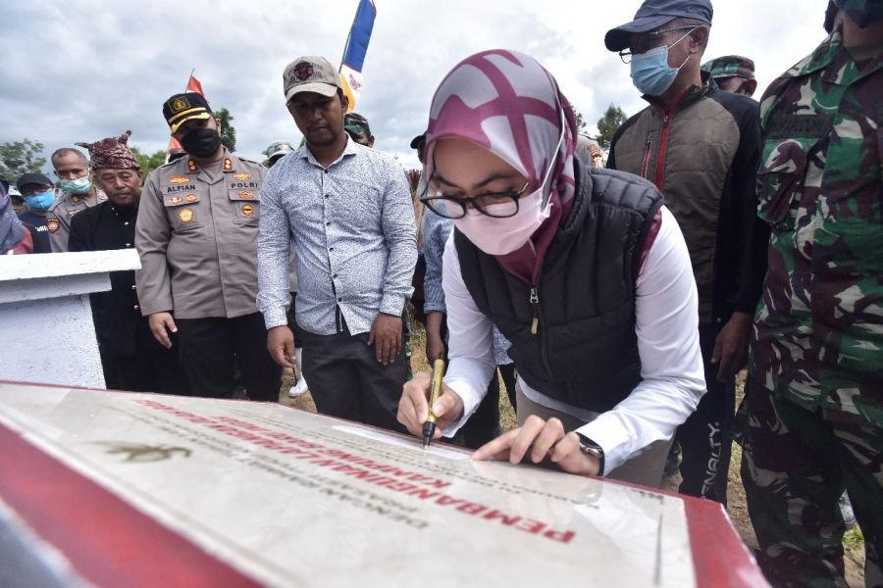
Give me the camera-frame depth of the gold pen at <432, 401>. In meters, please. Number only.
0.813

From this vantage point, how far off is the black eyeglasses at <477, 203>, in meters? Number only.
0.816

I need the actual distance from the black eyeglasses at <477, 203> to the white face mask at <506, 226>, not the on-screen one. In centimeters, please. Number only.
5.6

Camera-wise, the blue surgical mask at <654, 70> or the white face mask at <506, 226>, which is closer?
white face mask

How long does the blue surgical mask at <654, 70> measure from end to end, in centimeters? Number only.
19.2

